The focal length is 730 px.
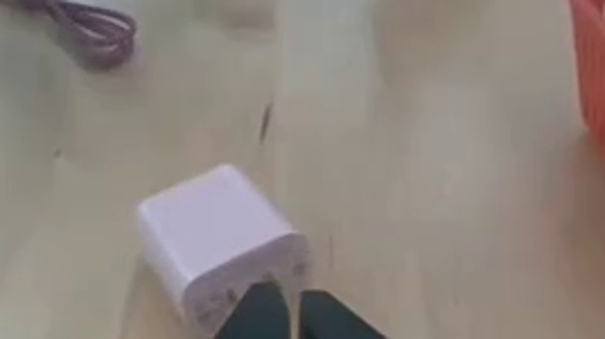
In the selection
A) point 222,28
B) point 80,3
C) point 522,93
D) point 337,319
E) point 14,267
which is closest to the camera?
point 337,319

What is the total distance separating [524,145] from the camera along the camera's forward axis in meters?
0.276

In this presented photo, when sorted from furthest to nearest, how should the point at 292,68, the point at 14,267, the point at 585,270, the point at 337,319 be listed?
the point at 292,68, the point at 14,267, the point at 585,270, the point at 337,319

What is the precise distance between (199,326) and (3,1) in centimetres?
29.0

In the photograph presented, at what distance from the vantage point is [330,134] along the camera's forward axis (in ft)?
0.958

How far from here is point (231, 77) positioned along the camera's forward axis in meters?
0.333

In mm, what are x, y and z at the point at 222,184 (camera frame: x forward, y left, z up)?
(234, 26, -5)

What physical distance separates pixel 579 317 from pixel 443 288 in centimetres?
3.9

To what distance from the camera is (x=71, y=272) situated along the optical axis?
24.4 centimetres

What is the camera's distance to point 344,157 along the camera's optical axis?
281 mm

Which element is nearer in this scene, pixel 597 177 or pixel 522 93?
pixel 597 177

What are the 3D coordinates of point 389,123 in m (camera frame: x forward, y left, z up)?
(0.295, -0.034, 0.018)

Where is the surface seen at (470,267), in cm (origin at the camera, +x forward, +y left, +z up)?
(23.1, -5.2, -3.1)

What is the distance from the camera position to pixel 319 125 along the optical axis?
29.8 cm

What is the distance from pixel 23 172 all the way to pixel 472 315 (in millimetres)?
185

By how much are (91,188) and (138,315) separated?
7.2 centimetres

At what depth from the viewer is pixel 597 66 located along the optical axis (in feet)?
0.808

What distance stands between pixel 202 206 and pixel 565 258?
0.113 m

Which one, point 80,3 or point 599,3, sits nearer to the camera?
point 599,3

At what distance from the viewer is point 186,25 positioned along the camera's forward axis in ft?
1.236

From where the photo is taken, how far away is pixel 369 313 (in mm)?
220

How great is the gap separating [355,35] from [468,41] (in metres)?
0.051

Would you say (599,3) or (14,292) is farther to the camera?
(599,3)
